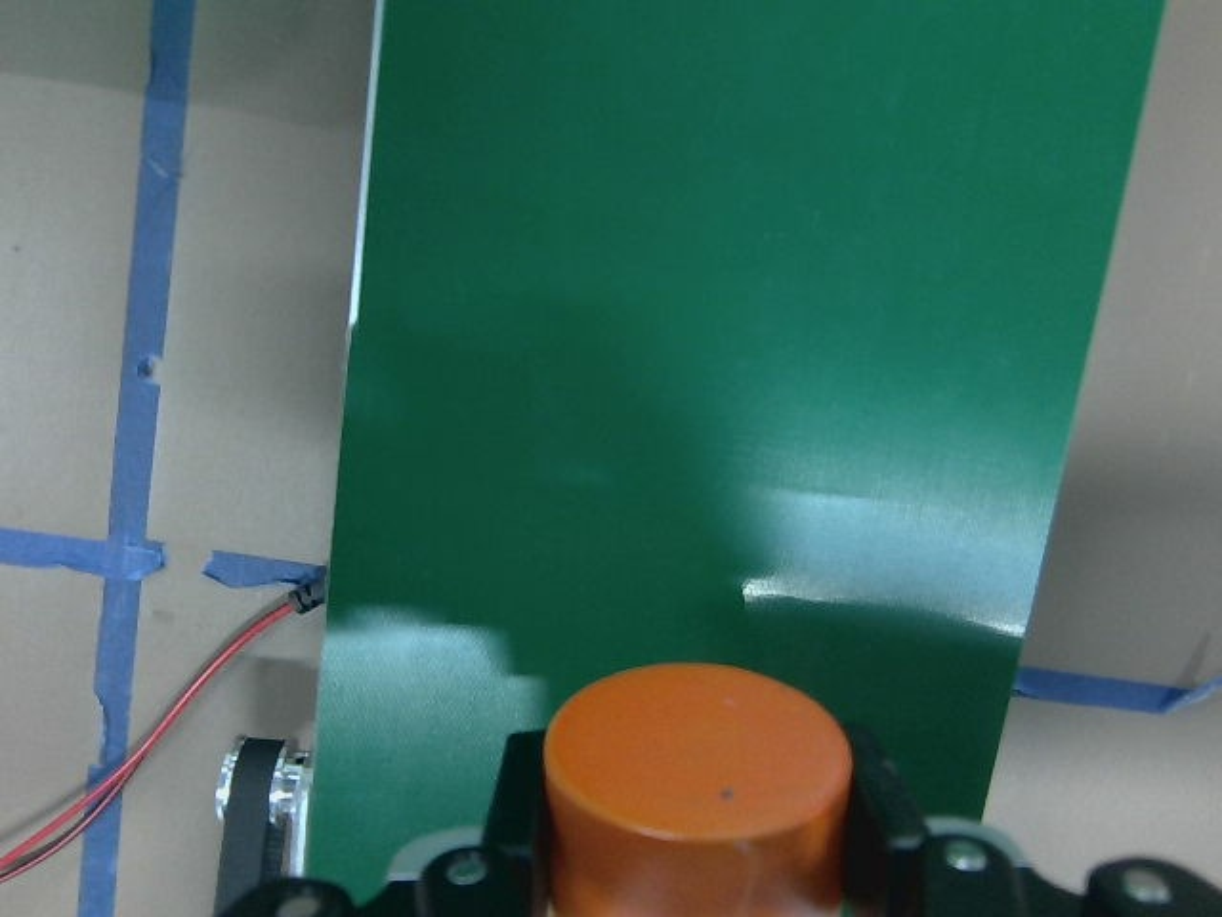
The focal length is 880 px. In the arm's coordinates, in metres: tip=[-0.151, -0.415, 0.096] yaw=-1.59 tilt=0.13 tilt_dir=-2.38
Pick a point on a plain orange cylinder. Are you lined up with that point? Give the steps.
Plain orange cylinder: pixel (697, 774)
Spot straight below the gripper: (664, 712)
Gap right in the image: about -0.003 m
Gap up in the image: about 0.019 m, after correcting for the viewing angle (in raw pixels, the point is below the landing spot)
Image right, in the arm's axes = (cos(yaw), sin(yaw)) = (cos(-1.59), sin(-1.59)) = (-0.019, -1.000)
Image up, in the arm's axes = (-sin(yaw), cos(yaw)) = (1.000, -0.019)
Move = gap right * image right + gap up * image up = -0.003 * (-0.019, -1.000) + 0.019 * (1.000, -0.019) = (0.019, 0.003) m
New position = tip + move = (-0.151, -0.415) + (0.019, 0.003) = (-0.132, -0.412) m
Distance to move = sqrt(0.019^2 + 0.003^2) = 0.019 m
Lined up (within 0.02 m)? 0.019 < 0.02, so yes
